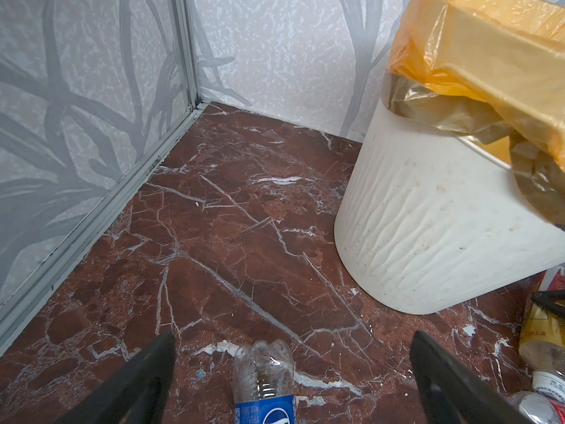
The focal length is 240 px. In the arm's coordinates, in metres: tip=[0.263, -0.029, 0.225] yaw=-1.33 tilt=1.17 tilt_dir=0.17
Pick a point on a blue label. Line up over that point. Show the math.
Blue label: at (259, 410)
Where the gripper would land: (257, 392)
Error right in the image ≈ 0.001 m
Error up in the image ≈ -0.012 m
Image right, in the arm's axes = (cos(yaw), sin(yaw)) = (cos(-1.33), sin(-1.33)) = (0.238, -0.971)
Image up, in the arm's axes = (-sin(yaw), cos(yaw)) = (0.971, 0.238)
Move = error right · image right + error up · image up = 0.001 · (0.238, -0.971) + (-0.012) · (0.971, 0.238) = (-0.011, -0.004) m
New position = tip + move = (0.263, -0.029) + (-0.011, -0.004) = (0.252, -0.033) m
Length of the move = √((-0.011)² + (-0.004)²) = 0.012 m
Already lined up (within 0.02 m)? 0.012 < 0.02, so yes
